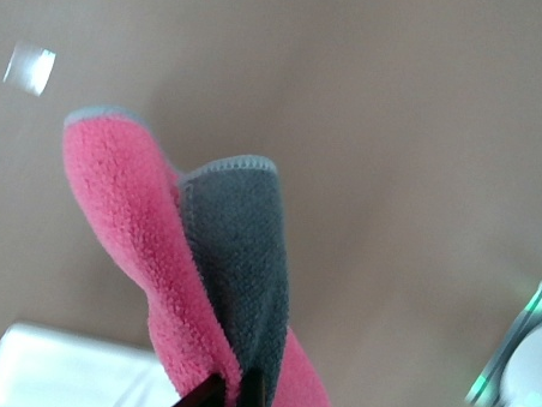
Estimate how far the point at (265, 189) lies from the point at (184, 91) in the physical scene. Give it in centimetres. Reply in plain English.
The 3D distance between the point at (184, 91) and the point at (265, 189) comes to 29.9 centimeters.
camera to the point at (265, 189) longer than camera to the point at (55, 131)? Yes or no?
No.
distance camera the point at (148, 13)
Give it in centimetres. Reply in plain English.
The image puts the point at (148, 13) at a depth of 40.7 centimeters.
